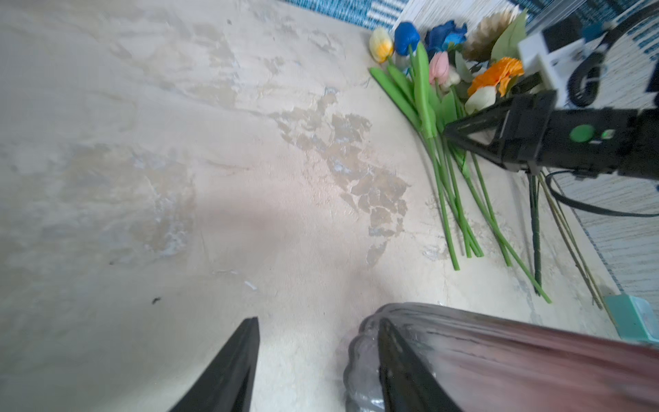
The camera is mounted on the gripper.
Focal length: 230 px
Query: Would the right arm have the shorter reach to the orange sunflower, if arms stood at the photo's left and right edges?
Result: Yes
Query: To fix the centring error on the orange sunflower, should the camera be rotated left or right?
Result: Right
